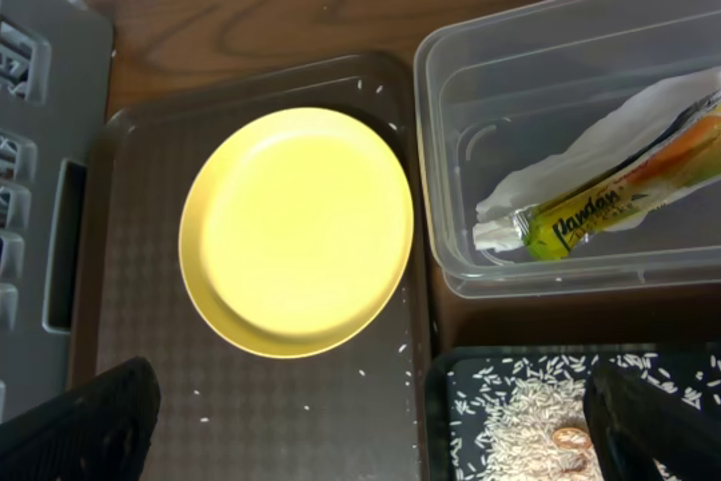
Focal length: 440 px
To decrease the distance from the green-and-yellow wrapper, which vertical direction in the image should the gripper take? up
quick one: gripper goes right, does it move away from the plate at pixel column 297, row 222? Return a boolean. True
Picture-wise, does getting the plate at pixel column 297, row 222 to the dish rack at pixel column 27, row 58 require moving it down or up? up
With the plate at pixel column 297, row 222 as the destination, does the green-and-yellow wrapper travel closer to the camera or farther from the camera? farther
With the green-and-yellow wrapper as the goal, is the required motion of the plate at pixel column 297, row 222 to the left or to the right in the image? right
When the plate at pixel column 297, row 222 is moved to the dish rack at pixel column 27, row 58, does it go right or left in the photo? left
